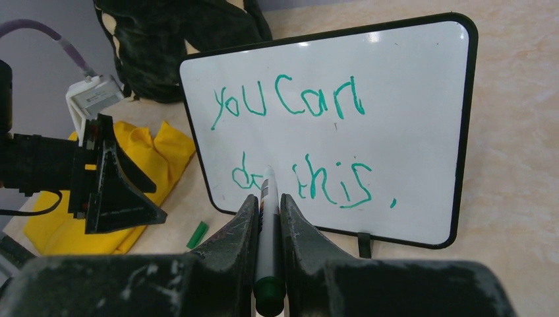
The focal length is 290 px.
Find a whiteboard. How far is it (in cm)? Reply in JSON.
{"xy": [336, 105], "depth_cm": 27.1}
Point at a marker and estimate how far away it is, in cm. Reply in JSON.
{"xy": [268, 290], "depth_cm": 8.3}
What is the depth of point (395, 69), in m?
0.234
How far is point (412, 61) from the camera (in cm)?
22.6
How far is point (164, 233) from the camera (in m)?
0.446
